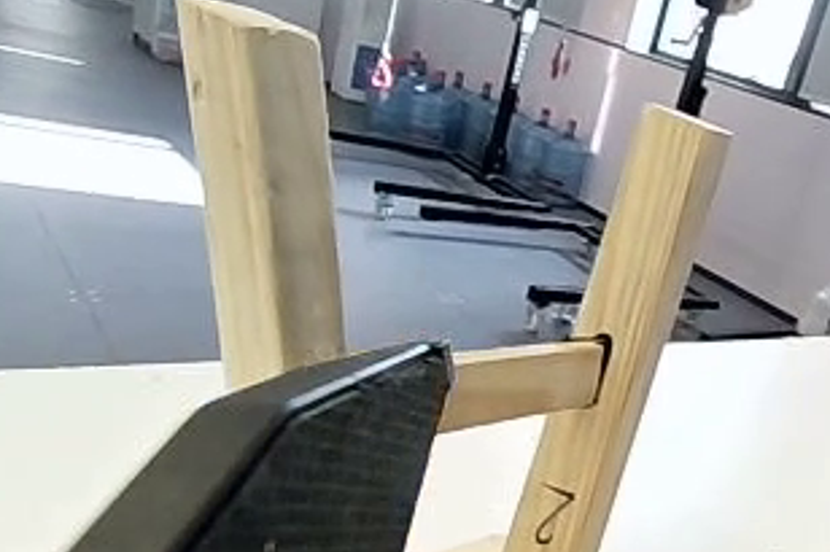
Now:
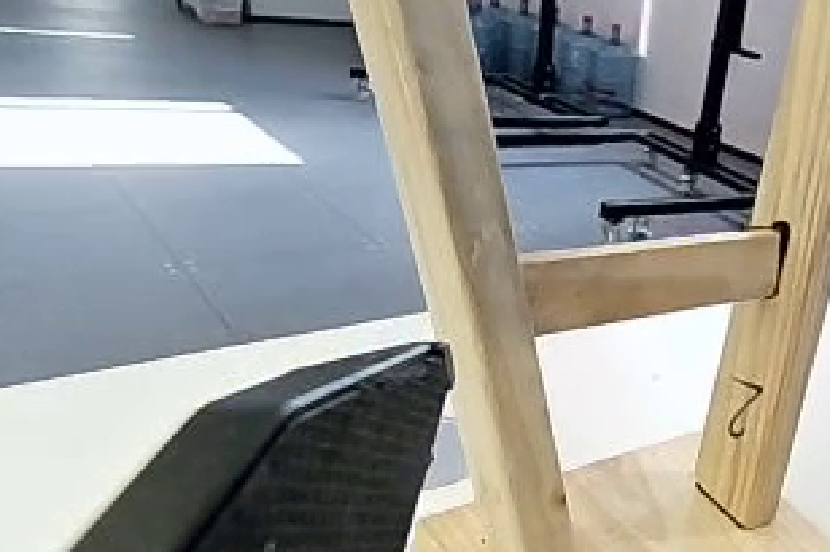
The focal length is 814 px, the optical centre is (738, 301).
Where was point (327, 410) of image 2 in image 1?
on the gripper
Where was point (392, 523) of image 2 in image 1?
on the gripper
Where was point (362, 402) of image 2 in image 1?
on the gripper
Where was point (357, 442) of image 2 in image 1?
on the gripper
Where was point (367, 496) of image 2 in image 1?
on the gripper
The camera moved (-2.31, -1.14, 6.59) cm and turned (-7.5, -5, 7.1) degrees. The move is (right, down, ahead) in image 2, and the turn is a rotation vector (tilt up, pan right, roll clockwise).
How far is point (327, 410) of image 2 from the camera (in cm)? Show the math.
In image 1: it moves with the camera, so can't triangulate
Depth ≈ 7.3 cm
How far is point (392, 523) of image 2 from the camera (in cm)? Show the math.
In image 1: it moves with the camera, so can't triangulate
Depth ≈ 8.6 cm
